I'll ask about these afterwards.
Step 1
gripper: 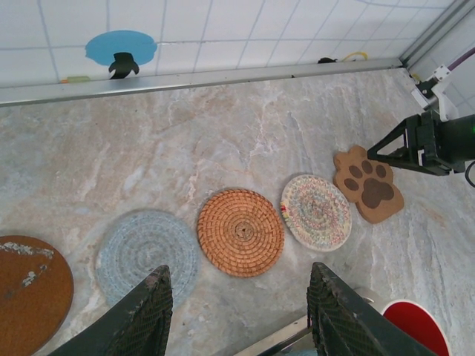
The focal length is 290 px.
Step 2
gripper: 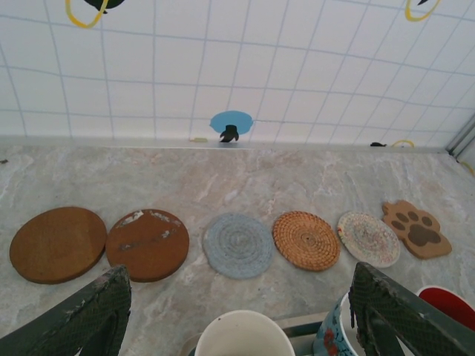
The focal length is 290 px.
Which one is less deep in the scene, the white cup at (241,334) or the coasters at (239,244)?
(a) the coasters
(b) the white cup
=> (b) the white cup
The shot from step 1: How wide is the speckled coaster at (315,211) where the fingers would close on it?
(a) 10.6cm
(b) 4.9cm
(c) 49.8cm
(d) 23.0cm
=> (a) 10.6cm
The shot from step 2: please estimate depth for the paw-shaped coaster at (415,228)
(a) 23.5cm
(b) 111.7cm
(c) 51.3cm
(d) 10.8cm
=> (c) 51.3cm
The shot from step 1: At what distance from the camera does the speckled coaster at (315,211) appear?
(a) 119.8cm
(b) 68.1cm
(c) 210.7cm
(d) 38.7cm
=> (d) 38.7cm
